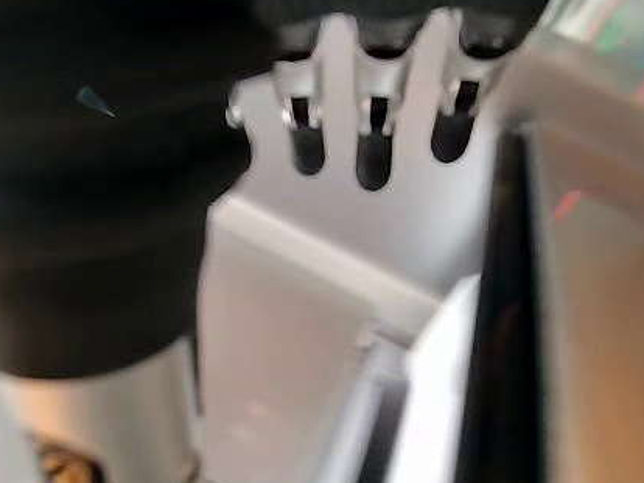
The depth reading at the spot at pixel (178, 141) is 2.7 inches.
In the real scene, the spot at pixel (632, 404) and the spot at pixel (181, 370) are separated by 5.8 inches, point to point.
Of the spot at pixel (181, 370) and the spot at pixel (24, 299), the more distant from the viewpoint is the spot at pixel (181, 370).
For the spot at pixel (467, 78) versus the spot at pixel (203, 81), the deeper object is the spot at pixel (467, 78).
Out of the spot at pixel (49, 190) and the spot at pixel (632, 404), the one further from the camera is the spot at pixel (632, 404).
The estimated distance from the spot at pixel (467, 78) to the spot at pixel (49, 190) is 4.4 inches.
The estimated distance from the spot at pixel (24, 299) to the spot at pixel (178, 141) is 1.3 inches.
